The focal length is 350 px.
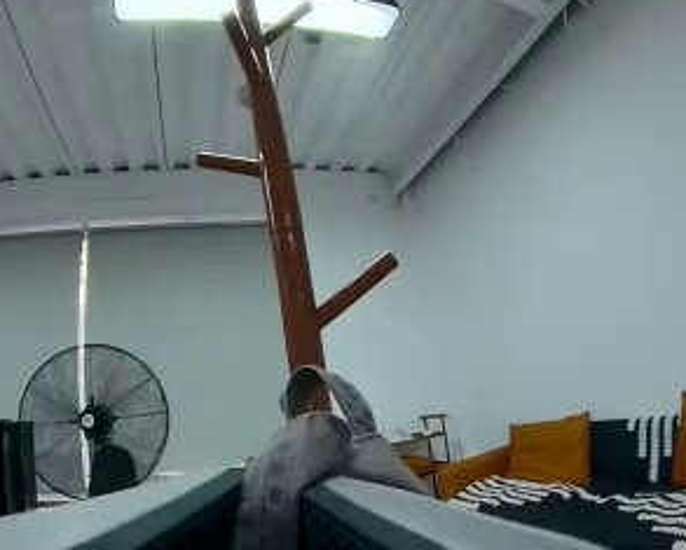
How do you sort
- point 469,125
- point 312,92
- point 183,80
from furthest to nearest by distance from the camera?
point 469,125 → point 312,92 → point 183,80

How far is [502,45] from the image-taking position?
75.57 inches

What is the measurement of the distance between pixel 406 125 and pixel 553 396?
2.123 meters

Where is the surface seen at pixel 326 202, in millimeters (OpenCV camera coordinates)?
(-130, -613, 2971)

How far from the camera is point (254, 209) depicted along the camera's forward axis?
2.717 meters

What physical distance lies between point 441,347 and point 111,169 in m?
2.967

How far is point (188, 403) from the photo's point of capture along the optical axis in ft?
7.351

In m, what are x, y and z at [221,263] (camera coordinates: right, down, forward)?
(-0.962, -0.102, 2.697)

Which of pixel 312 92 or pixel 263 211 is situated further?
pixel 263 211

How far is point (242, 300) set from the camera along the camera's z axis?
265.1 centimetres

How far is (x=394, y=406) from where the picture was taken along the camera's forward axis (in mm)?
2529

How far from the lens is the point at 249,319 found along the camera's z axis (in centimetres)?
261.9

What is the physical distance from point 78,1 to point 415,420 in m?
3.283

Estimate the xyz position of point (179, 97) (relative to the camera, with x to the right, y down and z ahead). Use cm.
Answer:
(-97.2, -112.8, 192.6)

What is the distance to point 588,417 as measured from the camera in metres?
1.636

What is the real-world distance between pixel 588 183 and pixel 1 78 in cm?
325.8

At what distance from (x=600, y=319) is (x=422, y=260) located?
1.567 metres

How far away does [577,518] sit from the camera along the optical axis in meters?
1.151

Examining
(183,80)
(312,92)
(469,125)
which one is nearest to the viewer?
(183,80)

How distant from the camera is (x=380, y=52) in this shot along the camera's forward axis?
78.28 inches

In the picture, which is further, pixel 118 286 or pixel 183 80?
pixel 118 286

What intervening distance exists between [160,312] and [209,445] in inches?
41.52
